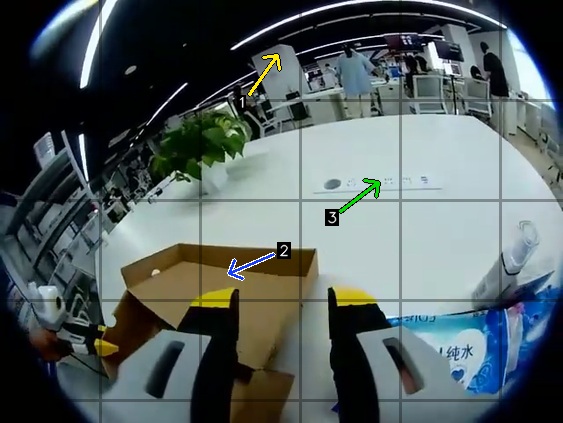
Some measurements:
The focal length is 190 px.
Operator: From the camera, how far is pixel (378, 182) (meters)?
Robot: 0.352m
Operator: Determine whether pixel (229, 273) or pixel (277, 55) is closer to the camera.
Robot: Pixel (229, 273)
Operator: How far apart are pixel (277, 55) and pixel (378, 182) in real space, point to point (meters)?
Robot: 5.608m
